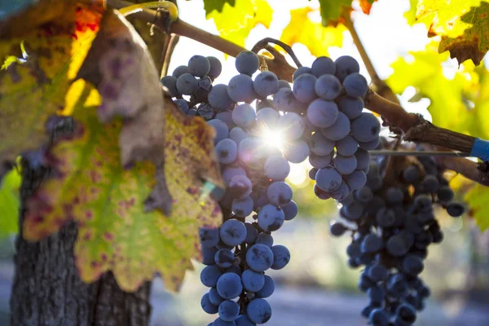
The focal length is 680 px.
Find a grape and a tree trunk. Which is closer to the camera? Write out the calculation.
Grape: pixel (365, 127), depth ≈ 32.3 cm
Tree trunk: pixel (63, 282), depth ≈ 45.2 cm
Compare the depths: 32.3 < 45.2
Closer: grape
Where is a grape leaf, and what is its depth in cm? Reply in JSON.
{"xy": [125, 197], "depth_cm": 28.3}
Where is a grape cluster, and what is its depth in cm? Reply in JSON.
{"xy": [334, 124], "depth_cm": 31.7}
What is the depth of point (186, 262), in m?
0.286
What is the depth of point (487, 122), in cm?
56.4
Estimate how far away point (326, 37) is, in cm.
58.3
